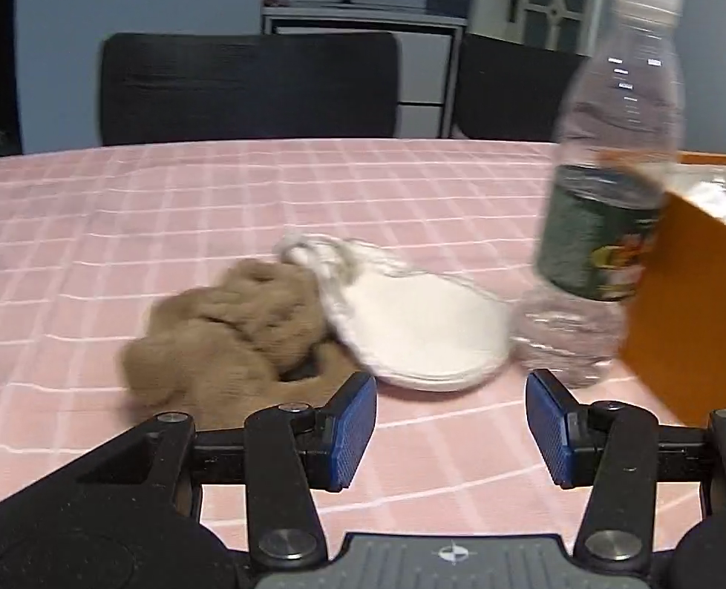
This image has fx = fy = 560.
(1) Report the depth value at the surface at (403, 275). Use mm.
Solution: The camera is 404 millimeters from the surface at (403, 275).
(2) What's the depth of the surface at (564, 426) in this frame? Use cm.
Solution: Roughly 10.4 centimeters from the viewpoint.
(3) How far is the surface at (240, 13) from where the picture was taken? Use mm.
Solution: 1724 millimeters or so.
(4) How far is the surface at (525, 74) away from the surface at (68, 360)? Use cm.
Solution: Estimated: 77.3 centimeters.
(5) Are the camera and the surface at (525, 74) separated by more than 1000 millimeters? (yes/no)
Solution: No.
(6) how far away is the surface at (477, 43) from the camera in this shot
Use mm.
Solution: The depth is 789 millimeters.
